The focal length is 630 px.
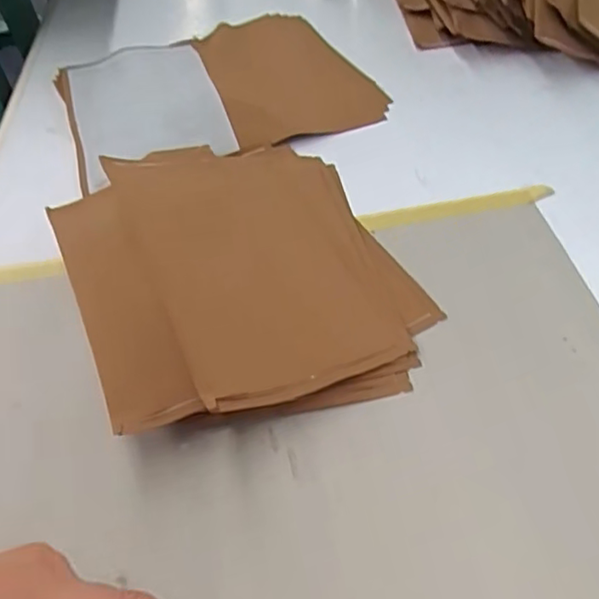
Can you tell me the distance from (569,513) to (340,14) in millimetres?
573

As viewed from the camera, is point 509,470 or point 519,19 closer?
point 509,470

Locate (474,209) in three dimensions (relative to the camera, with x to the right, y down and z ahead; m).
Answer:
(0.112, -0.058, 0.393)

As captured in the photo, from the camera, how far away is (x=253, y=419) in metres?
0.31

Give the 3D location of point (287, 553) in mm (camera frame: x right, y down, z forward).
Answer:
(-5, 105, 270)

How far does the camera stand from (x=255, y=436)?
0.996 ft

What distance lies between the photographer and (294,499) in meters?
0.28

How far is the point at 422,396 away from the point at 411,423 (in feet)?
0.05

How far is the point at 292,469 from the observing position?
29.5 centimetres

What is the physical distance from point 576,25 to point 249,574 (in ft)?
1.44

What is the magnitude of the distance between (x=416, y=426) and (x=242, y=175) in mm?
200

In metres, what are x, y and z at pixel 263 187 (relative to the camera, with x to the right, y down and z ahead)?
(-0.023, -0.072, 0.398)

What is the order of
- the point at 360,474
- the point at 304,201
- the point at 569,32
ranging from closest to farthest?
the point at 360,474
the point at 304,201
the point at 569,32

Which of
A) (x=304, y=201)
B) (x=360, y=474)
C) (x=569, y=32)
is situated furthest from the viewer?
(x=569, y=32)

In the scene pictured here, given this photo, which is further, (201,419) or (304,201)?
(304,201)

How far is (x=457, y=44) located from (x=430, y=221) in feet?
0.73

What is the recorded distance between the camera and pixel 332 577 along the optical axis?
264mm

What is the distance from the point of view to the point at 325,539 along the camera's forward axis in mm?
274

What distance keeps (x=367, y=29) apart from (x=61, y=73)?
0.35 meters

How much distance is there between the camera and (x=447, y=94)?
49.0cm

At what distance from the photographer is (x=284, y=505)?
0.927 feet

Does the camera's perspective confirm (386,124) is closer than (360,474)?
No

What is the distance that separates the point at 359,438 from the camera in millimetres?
301
